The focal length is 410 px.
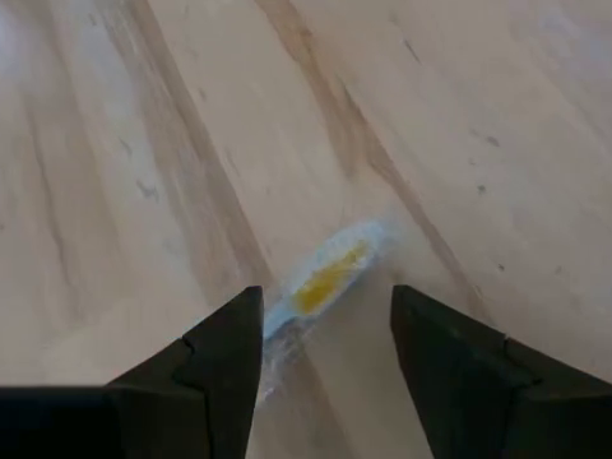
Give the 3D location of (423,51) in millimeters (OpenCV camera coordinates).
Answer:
(35, -54, 126)

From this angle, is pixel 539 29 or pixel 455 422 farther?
pixel 539 29

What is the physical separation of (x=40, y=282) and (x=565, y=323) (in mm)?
175

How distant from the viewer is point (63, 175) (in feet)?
0.536

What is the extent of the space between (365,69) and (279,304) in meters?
0.078

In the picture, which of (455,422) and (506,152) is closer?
(455,422)

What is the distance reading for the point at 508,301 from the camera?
10.6 centimetres

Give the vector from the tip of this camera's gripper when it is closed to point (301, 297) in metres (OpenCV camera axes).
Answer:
(-0.007, 0.001, 0.012)

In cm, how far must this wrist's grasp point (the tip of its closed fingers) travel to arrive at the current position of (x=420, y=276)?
2.7

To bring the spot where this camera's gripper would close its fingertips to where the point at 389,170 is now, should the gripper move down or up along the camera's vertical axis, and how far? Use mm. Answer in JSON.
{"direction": "up", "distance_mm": 36}

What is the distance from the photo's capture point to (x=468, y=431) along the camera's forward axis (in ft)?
0.232

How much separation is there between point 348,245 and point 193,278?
2.08 inches

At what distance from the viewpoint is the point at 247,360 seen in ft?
0.270

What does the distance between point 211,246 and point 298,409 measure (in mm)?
57

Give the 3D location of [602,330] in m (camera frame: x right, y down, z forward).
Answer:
(0.069, 0.024, 0.098)

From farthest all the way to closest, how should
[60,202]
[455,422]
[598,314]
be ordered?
[60,202]
[598,314]
[455,422]

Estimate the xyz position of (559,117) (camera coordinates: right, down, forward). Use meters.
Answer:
(0.066, -0.029, 0.111)

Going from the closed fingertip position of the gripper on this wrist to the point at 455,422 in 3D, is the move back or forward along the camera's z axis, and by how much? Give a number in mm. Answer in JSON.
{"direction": "back", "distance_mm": 34}

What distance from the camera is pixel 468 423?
0.232 feet

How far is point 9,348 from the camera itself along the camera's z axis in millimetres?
153

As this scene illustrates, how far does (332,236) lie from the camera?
0.123 meters

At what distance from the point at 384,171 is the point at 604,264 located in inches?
2.31

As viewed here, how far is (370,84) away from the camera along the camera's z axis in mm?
130

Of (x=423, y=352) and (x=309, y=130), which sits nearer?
(x=423, y=352)

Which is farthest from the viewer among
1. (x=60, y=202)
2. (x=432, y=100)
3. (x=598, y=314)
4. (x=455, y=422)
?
(x=60, y=202)

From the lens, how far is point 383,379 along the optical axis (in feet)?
0.363

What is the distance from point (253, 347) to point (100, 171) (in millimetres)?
111
